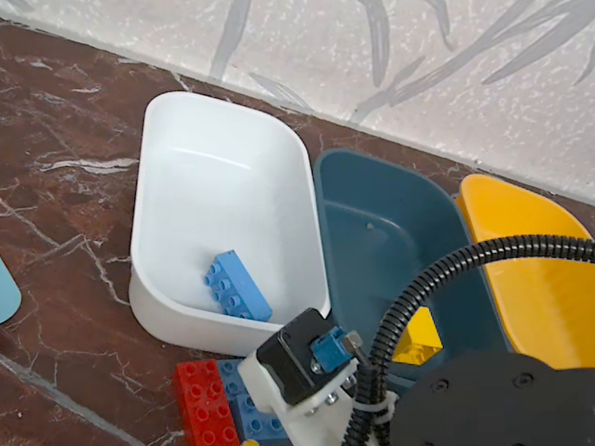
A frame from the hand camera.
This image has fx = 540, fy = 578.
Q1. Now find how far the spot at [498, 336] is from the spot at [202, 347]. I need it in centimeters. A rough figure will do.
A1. 25 cm

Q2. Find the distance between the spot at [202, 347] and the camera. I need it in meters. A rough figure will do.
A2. 0.41 m

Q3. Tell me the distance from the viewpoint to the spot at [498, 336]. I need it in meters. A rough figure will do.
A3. 0.50 m

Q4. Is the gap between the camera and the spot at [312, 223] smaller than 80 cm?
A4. yep

